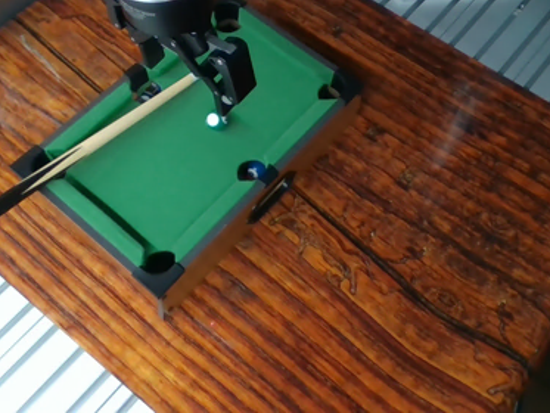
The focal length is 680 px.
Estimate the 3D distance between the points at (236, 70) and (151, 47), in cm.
12.7
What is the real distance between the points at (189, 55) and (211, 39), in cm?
2.9
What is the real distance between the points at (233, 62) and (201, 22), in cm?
4.0
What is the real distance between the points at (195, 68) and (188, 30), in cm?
4.5
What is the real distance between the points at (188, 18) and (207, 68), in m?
0.06
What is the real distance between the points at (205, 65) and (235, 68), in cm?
3.3
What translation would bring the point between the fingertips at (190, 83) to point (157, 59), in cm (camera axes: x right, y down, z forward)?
-3.5, -2.4, 1.1
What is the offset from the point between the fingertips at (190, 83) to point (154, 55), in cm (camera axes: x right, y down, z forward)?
-3.6, -2.7, 0.3
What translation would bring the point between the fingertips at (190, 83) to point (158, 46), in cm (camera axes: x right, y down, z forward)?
-3.1, -3.5, 0.1
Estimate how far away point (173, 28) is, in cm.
52.5
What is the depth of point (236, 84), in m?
0.58
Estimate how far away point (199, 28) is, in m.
0.54
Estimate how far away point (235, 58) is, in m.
0.55
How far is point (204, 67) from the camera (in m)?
0.57
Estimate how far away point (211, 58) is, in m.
0.58
